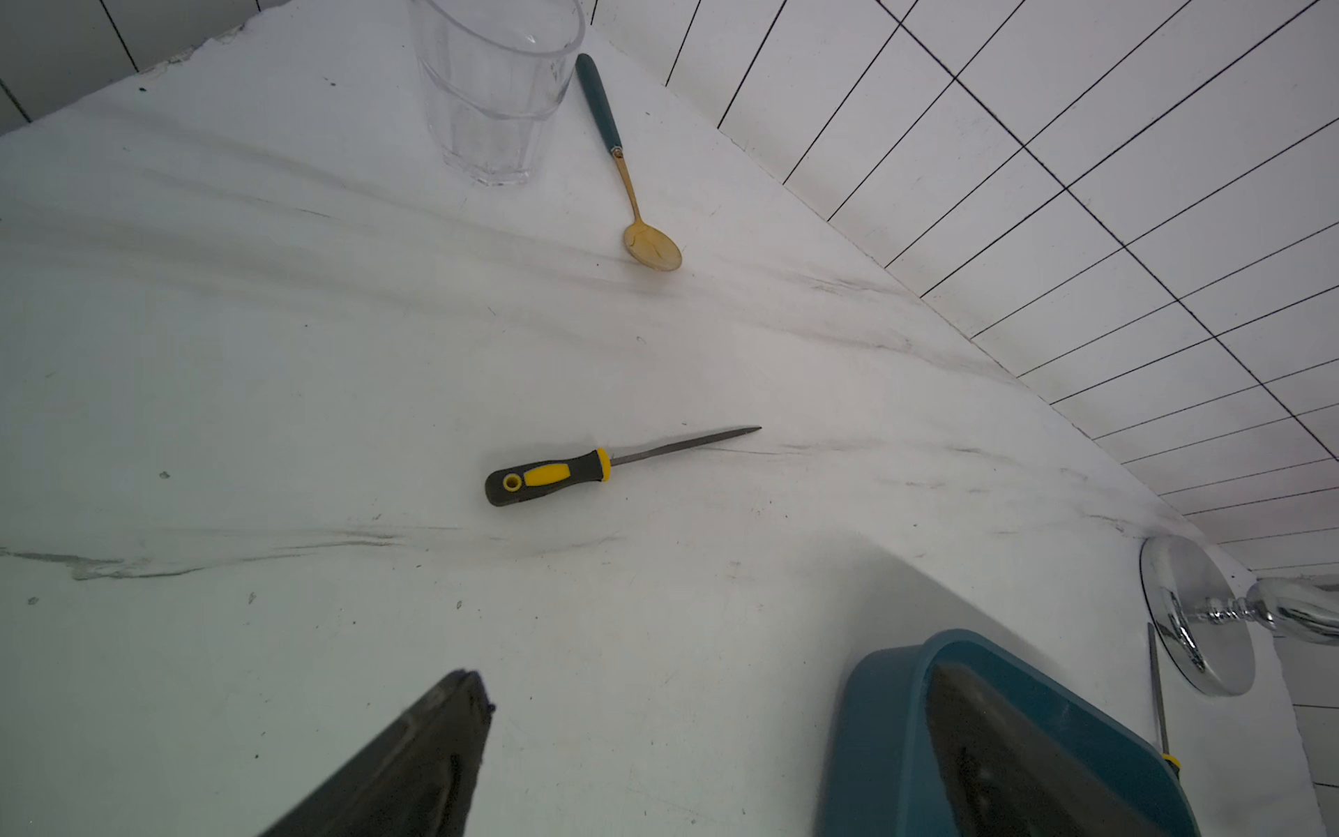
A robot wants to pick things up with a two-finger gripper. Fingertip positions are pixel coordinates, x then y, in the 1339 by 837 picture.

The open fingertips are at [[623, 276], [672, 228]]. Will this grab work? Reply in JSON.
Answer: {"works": true}

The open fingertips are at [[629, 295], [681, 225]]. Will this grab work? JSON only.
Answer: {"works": true}

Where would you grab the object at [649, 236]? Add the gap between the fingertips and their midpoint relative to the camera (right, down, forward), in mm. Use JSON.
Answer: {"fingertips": [[611, 273], [684, 232]], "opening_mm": 77, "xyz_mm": [-27, -110, 327]}

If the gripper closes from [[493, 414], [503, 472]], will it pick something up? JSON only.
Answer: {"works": false, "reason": "finger_hits_object"}

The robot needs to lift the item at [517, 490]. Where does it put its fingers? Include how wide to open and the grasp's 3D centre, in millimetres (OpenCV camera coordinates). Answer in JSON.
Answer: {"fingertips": [[540, 444], [557, 518]], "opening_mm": 38, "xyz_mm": [-72, 29, 240]}

